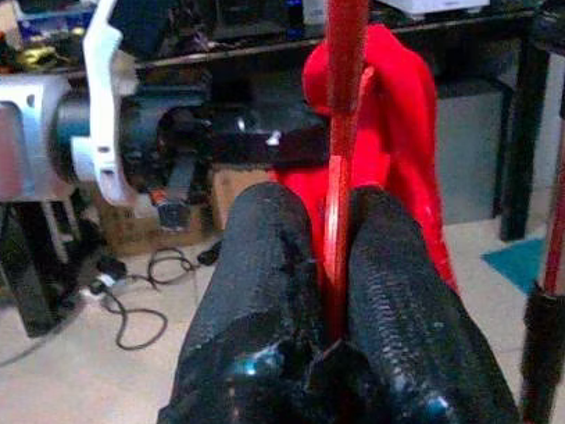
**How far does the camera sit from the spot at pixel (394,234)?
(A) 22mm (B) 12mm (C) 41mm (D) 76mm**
(D)

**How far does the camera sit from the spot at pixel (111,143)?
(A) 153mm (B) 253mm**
(B)

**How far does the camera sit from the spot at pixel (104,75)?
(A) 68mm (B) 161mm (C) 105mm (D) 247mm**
(D)

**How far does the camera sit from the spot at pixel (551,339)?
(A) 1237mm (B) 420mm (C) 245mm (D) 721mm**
(B)

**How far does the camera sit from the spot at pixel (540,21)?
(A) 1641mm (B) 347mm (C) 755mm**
(B)

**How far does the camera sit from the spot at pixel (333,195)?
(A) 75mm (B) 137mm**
(A)

